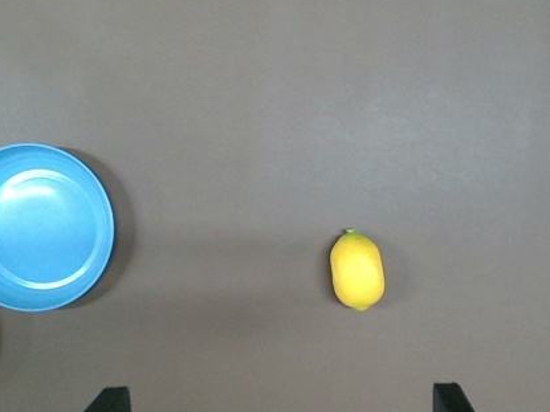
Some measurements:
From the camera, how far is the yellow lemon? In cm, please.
56
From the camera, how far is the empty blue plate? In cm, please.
61
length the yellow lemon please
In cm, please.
9
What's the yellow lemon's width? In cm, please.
6
